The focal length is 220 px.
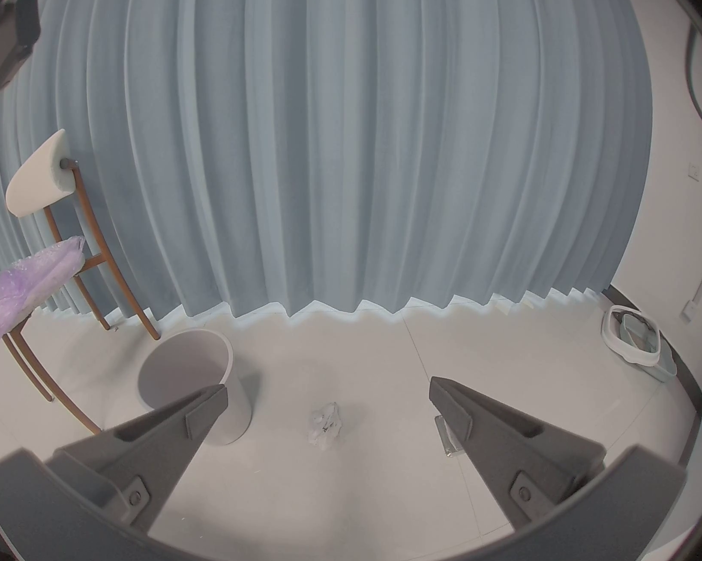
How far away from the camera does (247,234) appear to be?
2.141ft

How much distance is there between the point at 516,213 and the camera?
622 millimetres

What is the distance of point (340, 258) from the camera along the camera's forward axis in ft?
2.305

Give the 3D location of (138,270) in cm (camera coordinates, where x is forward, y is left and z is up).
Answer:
(59.6, 77.6, 3.5)

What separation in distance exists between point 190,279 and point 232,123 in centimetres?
54.5

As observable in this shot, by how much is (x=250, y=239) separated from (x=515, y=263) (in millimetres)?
965

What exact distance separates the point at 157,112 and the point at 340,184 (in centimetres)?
58.3

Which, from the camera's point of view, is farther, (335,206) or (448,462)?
(335,206)

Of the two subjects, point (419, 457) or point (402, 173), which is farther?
point (402, 173)

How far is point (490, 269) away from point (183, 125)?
44.27 inches

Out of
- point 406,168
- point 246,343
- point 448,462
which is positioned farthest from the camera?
point 246,343

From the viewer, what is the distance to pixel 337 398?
0.569 metres

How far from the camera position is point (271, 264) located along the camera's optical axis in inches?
28.07

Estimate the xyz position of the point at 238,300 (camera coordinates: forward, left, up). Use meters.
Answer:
(0.737, 0.404, -0.073)

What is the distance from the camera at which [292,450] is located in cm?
43.9

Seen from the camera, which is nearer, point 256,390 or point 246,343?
point 256,390

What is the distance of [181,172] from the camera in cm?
51.8

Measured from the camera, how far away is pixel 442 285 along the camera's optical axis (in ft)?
2.622

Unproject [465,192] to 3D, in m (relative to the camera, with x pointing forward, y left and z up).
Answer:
(0.599, -0.346, 0.259)

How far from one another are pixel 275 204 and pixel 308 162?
151 mm

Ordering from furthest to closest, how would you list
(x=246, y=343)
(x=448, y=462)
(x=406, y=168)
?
(x=246, y=343) → (x=406, y=168) → (x=448, y=462)

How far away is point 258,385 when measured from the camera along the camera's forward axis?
22.86 inches

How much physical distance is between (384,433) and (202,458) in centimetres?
46.2
